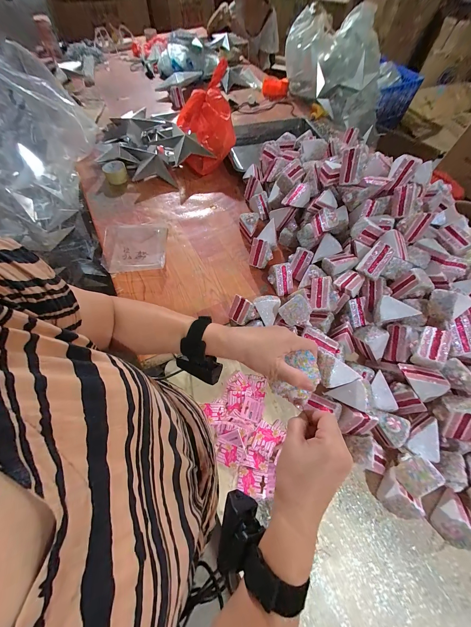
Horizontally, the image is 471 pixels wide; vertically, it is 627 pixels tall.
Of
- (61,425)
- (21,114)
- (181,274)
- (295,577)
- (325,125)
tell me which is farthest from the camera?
(325,125)

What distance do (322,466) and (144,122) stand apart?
1290 millimetres

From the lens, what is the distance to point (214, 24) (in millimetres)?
1498

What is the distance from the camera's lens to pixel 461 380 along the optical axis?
480 millimetres

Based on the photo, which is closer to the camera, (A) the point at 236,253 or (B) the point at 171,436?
(B) the point at 171,436

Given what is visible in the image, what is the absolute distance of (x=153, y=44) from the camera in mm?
1489

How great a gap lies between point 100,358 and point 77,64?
1.852 meters

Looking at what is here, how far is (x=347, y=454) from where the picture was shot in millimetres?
242

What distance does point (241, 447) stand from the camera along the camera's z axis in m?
0.493

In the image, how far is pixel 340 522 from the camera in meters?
0.458

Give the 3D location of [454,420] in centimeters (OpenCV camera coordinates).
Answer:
(43.5, 21.4, 45.9)

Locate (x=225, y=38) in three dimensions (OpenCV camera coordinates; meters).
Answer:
(-0.060, -1.594, 1.334)

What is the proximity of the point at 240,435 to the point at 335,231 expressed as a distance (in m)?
0.631

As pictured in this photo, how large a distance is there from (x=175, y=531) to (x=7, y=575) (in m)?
0.136

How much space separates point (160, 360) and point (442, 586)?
0.697 metres

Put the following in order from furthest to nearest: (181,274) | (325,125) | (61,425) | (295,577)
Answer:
(325,125)
(181,274)
(295,577)
(61,425)

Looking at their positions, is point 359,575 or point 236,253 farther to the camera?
point 236,253

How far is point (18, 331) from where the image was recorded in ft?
0.515

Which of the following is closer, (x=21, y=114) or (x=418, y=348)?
(x=418, y=348)

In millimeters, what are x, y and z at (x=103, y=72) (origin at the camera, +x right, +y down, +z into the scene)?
(-808, -1479, 1416)

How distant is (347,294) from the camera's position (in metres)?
0.590

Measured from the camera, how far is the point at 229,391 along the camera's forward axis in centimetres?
54.8

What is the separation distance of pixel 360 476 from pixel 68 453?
1.859ft
